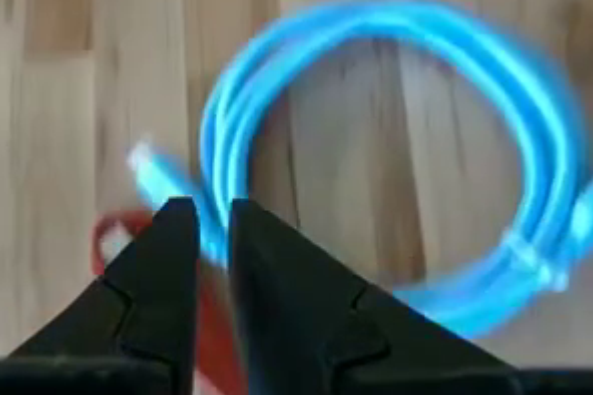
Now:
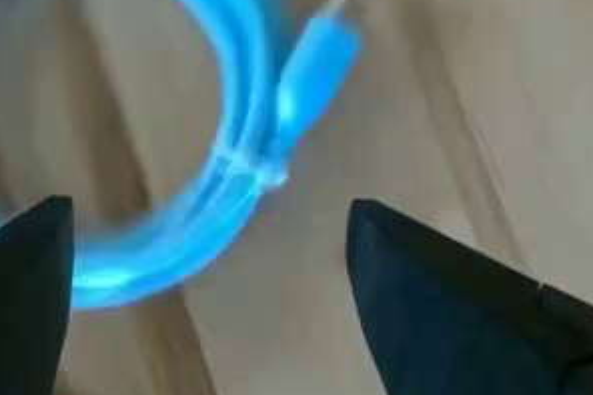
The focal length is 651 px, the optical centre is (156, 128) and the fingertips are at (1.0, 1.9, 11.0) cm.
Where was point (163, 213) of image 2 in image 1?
[437, 284]
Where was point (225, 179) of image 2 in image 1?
[508, 271]
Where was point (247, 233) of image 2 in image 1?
[514, 324]
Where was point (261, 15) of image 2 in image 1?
[571, 139]
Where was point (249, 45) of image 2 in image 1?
[556, 162]
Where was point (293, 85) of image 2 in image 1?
out of view
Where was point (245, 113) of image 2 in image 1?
[540, 218]
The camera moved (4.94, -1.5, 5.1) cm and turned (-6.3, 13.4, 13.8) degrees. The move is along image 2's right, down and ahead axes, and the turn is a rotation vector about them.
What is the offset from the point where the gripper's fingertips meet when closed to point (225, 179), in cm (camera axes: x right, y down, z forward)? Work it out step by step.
Same point in image 1: (508, 271)
Lens distortion: small
With the camera's turn undone = (508, 271) rotated by (6.3, -13.4, -13.8) degrees = (342, 127)
Parallax in x = 342 - 225 = 117 px
Pixels from centre = 342 - 156 = 186 px
Depth = (focal length * move right - pixels from centre * move ahead) / parallax = (651 * 4.94 - 186 * 5.1) / 117 = (3215.94 - 948.6) / 117 = 2267.34 / 117 = 19.4 cm
Right of the camera = (x - centre x) * depth / focal length = (225 - 156) * 19.4 / 651 = 2.1 cm
Down from the camera = (y - centre y) * depth / focal length = (179 - 128) * 19.4 / 651 = 1.5 cm
Offset = (right, down, depth) - fingertips = (2.1, 1.5, 19.4) - (1.0, 1.9, 11.0) = (1.1, -0.4, 8.4) cm
If I closed now, would that point be between the fingertips? no
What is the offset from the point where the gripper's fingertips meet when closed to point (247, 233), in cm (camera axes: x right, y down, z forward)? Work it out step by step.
Same point in image 1: (514, 324)
Lens distortion: small
With the camera's turn undone = (514, 324) rotated by (6.3, -13.4, -13.8) degrees = (355, 171)
Parallax in x = 355 - 247 = 108 px
Pixels from centre = 355 - 156 = 199 px
Depth = (focal length * move right - pixels from centre * move ahead) / parallax = (651 * 4.94 - 199 * 5.1) / 108 = (3215.94 - 1014.9) / 108 = 2201.04 / 108 = 20.4 cm
Right of the camera = (x - centre x) * depth / focal length = (247 - 156) * 20.4 / 651 = 2.9 cm
Down from the camera = (y - centre y) * depth / focal length = (233 - 128) * 20.4 / 651 = 3.3 cm
Offset = (right, down, depth) - fingertips = (2.9, 3.3, 20.4) - (1.0, 1.9, 11.0) = (1.9, 1.4, 9.4) cm
If I closed now, would that point be between the fingertips? no
